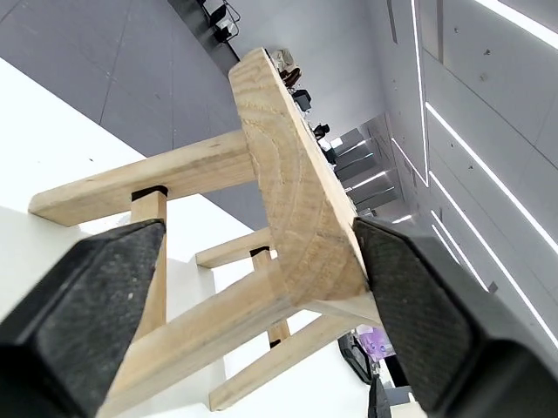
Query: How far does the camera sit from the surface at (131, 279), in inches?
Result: 3.0
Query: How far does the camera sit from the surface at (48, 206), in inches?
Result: 7.7
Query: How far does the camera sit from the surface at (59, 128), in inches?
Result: 9.8
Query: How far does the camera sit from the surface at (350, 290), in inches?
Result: 3.1
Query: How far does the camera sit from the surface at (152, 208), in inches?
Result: 6.2
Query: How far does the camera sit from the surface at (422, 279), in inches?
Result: 2.3
